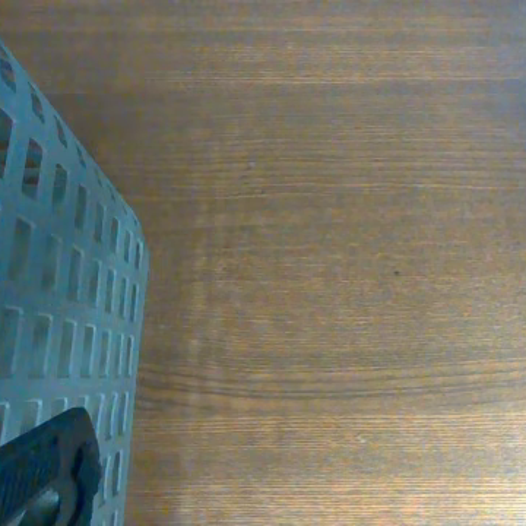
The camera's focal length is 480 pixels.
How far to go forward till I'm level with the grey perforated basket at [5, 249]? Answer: 0.095 m.
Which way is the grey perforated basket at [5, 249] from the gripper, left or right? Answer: Left.
